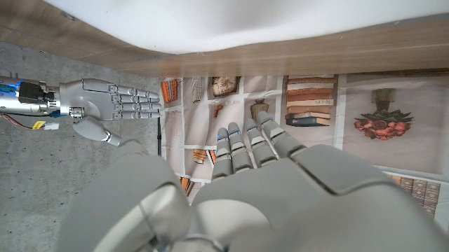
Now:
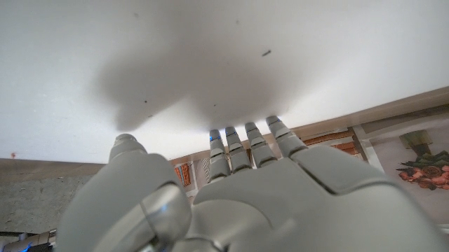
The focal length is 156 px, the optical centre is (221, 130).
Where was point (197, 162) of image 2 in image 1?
[187, 79]
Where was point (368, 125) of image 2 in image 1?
[352, 76]
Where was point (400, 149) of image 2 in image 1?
[366, 102]
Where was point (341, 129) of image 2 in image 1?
[328, 74]
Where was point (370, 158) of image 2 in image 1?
[338, 105]
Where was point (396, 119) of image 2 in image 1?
[378, 74]
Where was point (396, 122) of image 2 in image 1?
[376, 78]
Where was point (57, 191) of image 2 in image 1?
[41, 65]
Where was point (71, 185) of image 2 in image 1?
[56, 64]
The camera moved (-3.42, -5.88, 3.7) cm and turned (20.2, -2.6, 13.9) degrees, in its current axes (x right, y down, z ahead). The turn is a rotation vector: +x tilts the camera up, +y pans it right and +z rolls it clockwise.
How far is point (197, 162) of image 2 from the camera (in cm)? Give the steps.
Match in image 1: (187, 79)
Lens distortion: small, but non-square pixels can throw off triangulation
Depth by eye ≈ 85.5 cm
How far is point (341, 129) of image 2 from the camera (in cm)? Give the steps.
Match in image 1: (328, 74)
Lens distortion: small, but non-square pixels can throw off triangulation
Depth by eye ≈ 45.8 cm
